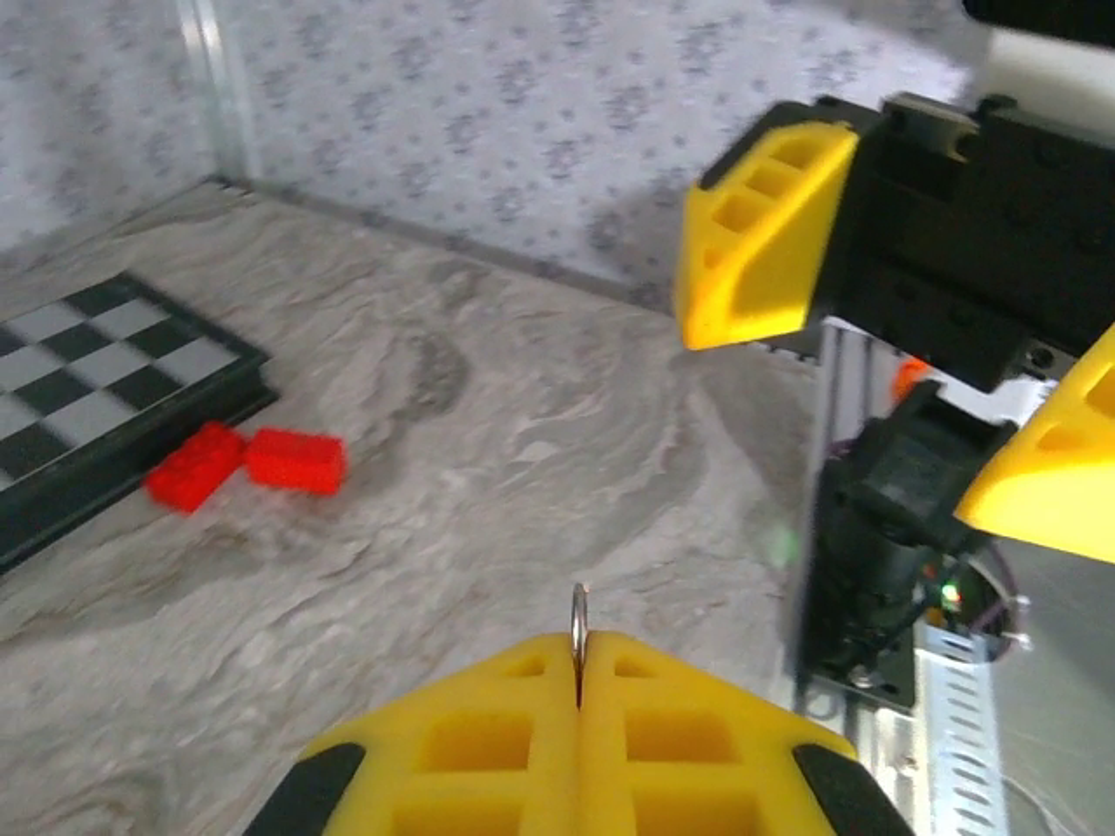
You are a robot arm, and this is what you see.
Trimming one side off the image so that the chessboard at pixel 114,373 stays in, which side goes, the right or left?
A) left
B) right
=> B
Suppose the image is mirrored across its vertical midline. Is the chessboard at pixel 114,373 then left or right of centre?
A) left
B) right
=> B
